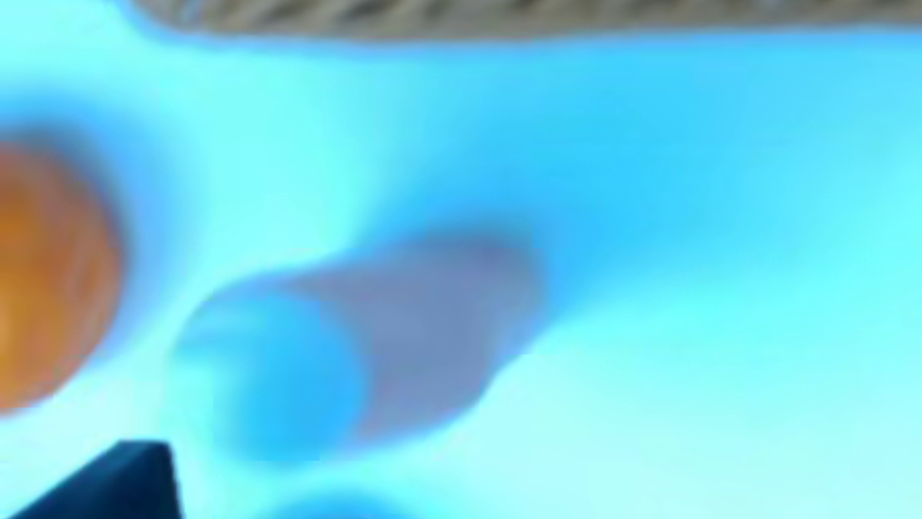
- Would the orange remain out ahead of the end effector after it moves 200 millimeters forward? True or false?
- false
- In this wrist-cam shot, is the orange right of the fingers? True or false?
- false
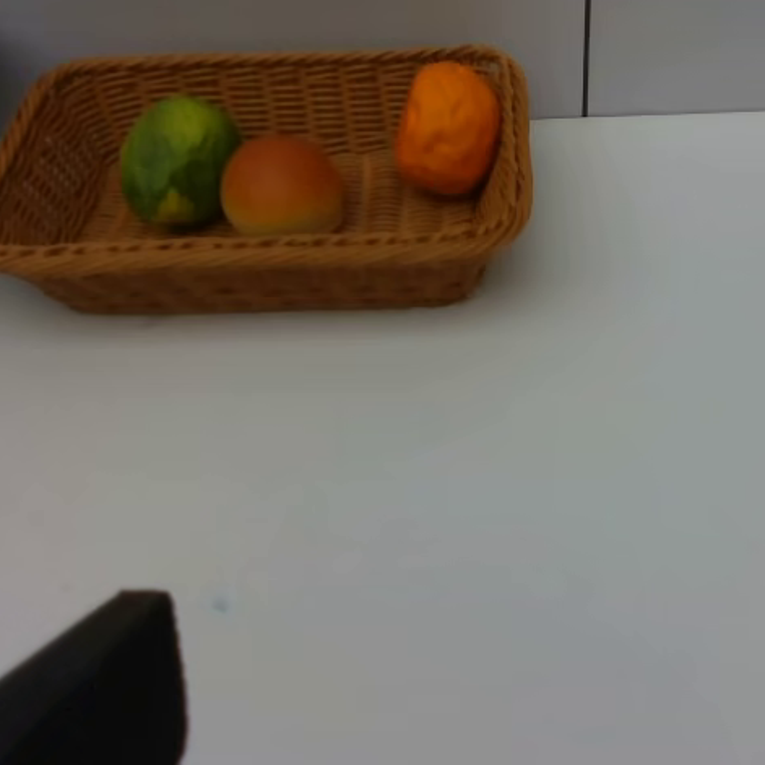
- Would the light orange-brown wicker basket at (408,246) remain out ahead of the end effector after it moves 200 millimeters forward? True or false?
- true
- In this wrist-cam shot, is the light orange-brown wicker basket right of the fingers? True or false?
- false
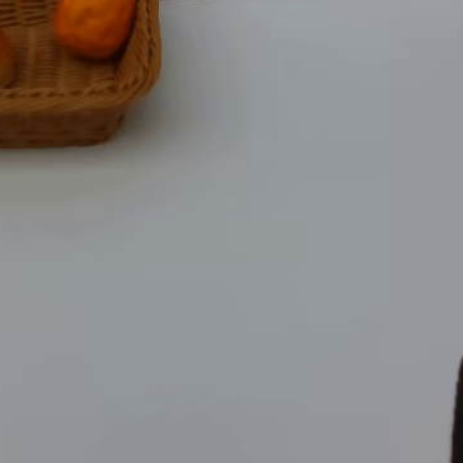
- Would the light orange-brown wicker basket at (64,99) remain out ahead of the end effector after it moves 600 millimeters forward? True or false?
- false
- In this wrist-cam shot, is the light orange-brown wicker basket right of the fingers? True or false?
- false
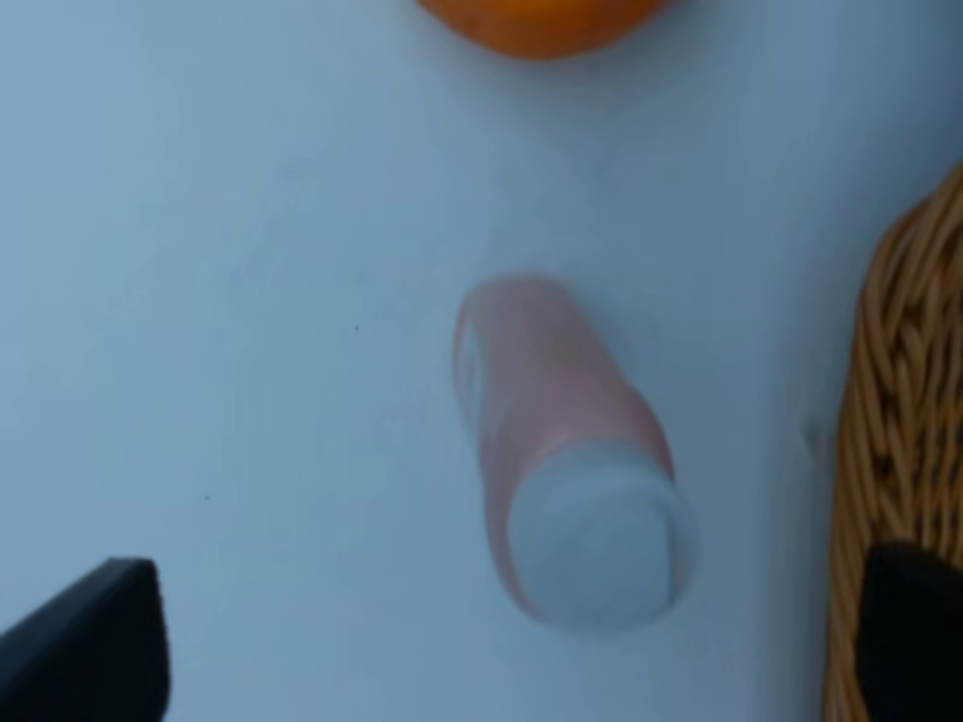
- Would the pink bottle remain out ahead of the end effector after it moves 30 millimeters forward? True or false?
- false
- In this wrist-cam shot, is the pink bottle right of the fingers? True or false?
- true
